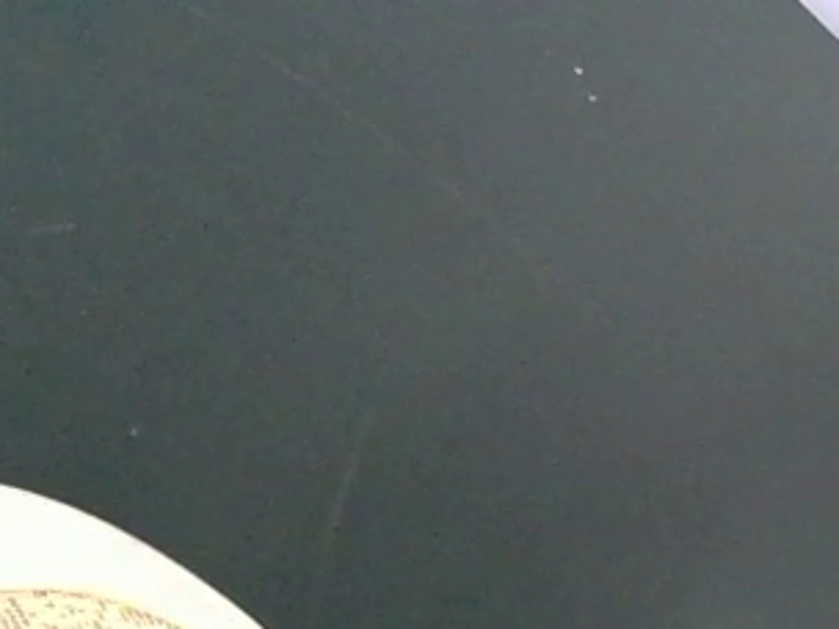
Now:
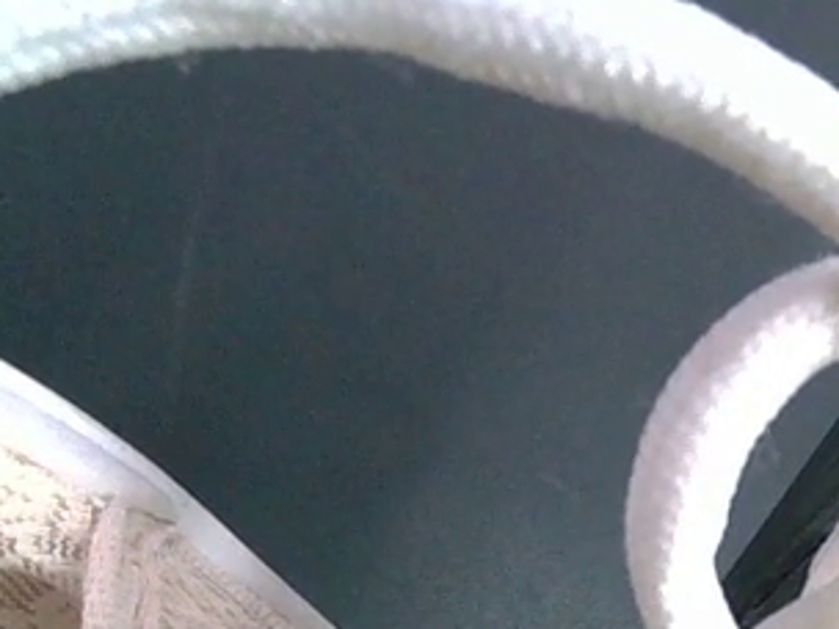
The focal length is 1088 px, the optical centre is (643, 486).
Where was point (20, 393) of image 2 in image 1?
[209, 602]
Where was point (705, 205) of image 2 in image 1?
[771, 450]
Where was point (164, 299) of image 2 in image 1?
[320, 530]
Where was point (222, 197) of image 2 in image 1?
[370, 456]
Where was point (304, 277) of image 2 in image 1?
[424, 514]
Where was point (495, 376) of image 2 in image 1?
[566, 591]
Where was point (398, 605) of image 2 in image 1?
out of view
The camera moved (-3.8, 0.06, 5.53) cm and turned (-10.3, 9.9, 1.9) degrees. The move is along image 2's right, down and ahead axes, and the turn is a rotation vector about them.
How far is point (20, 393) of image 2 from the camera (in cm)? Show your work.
In image 1: (209, 602)
Lens distortion: small
Without the rotation = (209, 602) rotated by (10.3, -9.9, -1.9) degrees = (-24, 426)
Disparity in x = -24 − 20 = -44 px
Pixels from centre = -24 − 643 = -667 px
Depth = (focal length × move right − pixels from centre × move ahead) / disparity = (1088 × (-3.8) − (-667) × 5.53) / (-44) = (-4134.4 − (-3688.51)) / (-44) = -445.89 / (-44) = 10.1 cm
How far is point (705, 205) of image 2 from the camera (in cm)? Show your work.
In image 1: (771, 450)
Lens distortion: small
Without the rotation = (771, 450) rotated by (10.3, -9.9, -1.9) degrees = (578, 250)
Disparity in x = 578 − 705 = -127 px
Pixels from centre = 578 − 643 = -65 px
Depth = (focal length × move right − pixels from centre × move ahead) / disparity = (1088 × (-3.8) − (-65) × 5.53) / (-127) = (-4134.4 − (-359.45)) / (-127) = -3774.95 / (-127) = 29.7 cm
